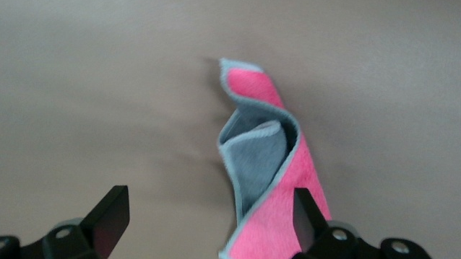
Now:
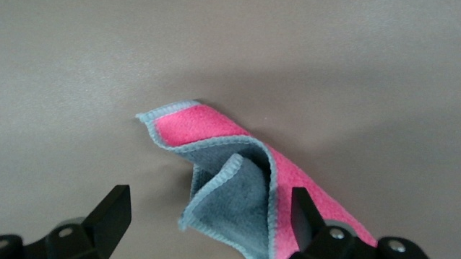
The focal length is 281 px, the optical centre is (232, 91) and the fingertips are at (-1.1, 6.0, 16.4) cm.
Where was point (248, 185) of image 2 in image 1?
[277, 146]
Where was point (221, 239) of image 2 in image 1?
[231, 174]
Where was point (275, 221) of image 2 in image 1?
[280, 178]
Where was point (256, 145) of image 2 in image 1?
[291, 122]
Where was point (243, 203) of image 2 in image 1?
[267, 156]
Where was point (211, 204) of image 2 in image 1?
[244, 147]
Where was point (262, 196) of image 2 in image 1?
[281, 158]
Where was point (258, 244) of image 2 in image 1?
[257, 188]
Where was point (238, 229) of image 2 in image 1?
[252, 172]
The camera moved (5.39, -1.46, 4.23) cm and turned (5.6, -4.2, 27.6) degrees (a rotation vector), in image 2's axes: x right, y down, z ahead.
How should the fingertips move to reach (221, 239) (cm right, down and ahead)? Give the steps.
In image 1: (231, 174)
Lens distortion: small
With the camera's turn undone = (231, 174) rotated by (-5.6, 4.2, -27.6) degrees = (298, 190)
Disparity in x = 298 - 221 = 77 px
Pixels from centre = 298 - 232 = 66 px
Depth = (focal length · move right - pixels from centre · move ahead) / disparity = (281 · 5.39 - 66 · 4.23) / 77 = (1514.59 - 279.18) / 77 = 1235.41 / 77 = 16.0 cm
Right of the camera ≈ -0.6 cm
Down from the camera ≈ 8.6 cm
Offset = (right, down, depth) - fingertips = (-0.6, 8.6, 16.0) - (-1.1, 6.0, 16.4) = (0.5, 2.6, -0.4) cm
Between the fingers? no
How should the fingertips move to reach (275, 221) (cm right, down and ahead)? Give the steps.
In image 1: (280, 178)
Lens distortion: small
With the camera's turn undone = (280, 178) rotated by (-5.6, 4.2, -27.6) degrees = (346, 171)
Disparity in x = 346 - 275 = 71 px
Pixels from centre = 346 - 232 = 114 px
Depth = (focal length · move right - pixels from centre · move ahead) / disparity = (281 · 5.39 - 114 · 4.23) / 71 = (1514.59 - 482.22) / 71 = 1032.37 / 71 = 14.5 cm
Right of the camera = (x - centre x) · depth / focal length = (275 - 232) · 14.5 / 281 = 2.2 cm
Down from the camera = (y - centre y) · depth / focal length = (221 - 91) · 14.5 / 281 = 6.7 cm
Offset = (right, down, depth) - fingertips = (2.2, 6.7, 14.5) - (-1.1, 6.0, 16.4) = (3.3, 0.7, -1.9) cm
Between the fingers? maybe
